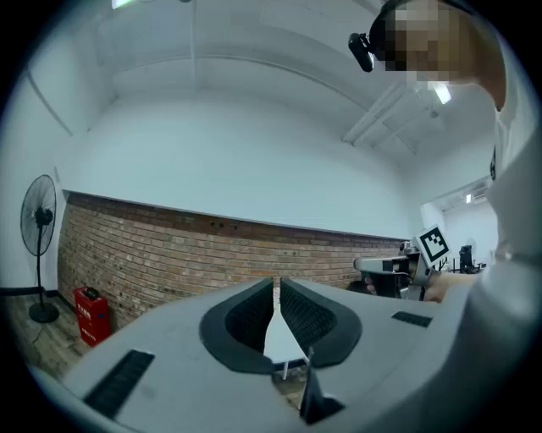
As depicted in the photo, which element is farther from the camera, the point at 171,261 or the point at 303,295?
the point at 171,261

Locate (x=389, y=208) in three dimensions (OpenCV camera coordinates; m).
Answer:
(1.738, -0.119, 1.516)

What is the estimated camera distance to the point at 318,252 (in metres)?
1.183

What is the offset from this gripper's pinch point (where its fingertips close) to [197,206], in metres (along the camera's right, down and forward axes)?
(-0.560, -0.124, 0.745)

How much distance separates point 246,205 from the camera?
3.141 feet

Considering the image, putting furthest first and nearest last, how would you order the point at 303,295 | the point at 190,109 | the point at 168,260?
1. the point at 190,109
2. the point at 168,260
3. the point at 303,295

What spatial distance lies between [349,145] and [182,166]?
6.824 ft

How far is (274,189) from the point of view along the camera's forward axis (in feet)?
3.460

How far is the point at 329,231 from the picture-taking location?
113.4 centimetres

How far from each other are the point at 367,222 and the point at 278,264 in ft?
3.701

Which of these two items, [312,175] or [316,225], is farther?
[312,175]

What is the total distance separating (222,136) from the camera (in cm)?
104.8

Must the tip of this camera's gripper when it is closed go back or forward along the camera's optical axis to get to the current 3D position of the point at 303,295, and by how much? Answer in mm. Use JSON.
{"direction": "back", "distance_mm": 35}

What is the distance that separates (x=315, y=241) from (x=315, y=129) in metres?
1.410

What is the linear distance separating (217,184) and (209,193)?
90 millimetres

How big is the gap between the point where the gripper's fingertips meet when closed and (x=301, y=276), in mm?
1113

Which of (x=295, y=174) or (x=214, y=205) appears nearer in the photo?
(x=214, y=205)

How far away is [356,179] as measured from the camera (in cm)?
140.4

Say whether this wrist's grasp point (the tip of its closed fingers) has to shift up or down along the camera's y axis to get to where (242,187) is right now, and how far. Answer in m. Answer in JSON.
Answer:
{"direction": "up", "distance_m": 0.285}

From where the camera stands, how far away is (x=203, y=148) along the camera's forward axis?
0.971 meters

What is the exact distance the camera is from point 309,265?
1122 mm

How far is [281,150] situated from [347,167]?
880mm

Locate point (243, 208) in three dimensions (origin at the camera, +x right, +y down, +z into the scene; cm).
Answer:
(-22.4, -6.0, 94.5)

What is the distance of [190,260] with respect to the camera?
87.1 cm

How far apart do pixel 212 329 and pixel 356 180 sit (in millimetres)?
1793

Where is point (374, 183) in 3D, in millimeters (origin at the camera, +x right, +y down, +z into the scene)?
(1459, -482, 1530)

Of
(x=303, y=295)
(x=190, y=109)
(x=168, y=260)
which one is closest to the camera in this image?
(x=303, y=295)
